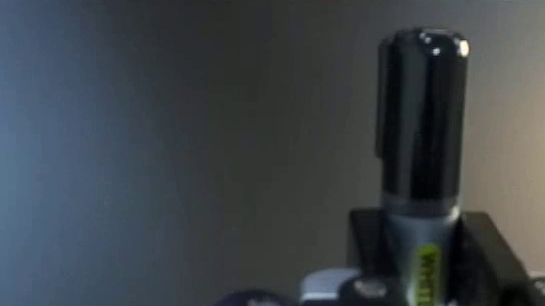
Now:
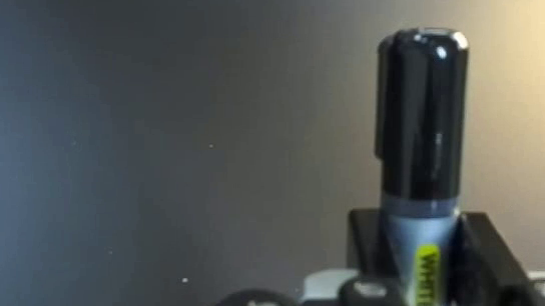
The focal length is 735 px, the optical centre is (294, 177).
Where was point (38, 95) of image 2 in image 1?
[92, 143]
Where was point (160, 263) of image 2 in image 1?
out of view
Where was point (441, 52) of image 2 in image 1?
moved
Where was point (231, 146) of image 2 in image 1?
[257, 227]
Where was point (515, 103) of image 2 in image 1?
out of view
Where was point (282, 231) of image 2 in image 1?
out of view
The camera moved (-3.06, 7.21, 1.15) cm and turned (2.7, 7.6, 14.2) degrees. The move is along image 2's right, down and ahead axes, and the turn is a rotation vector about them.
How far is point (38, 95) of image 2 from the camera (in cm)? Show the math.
Same point in image 1: (92, 143)
Lens distortion: small
With the camera's turn undone = (92, 143) rotated by (-2.7, -7.6, -14.2) degrees = (-15, 242)
Parallax in y = 242 − 95 = 147 px
Pixels from centre = 242 − 177 = 65 px
Depth = (focal length × move down − pixels from centre × move ahead) ÷ parallax = (735 × 7.21 − 65 × 1.15) ÷ 147 = (5299.35 − 74.75) ÷ 147 = 5224.6 ÷ 147 = 35.5 cm
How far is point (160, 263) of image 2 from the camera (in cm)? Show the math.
Same point in image 1: out of view, so can't triangulate
Depth ≈ 33.8 cm
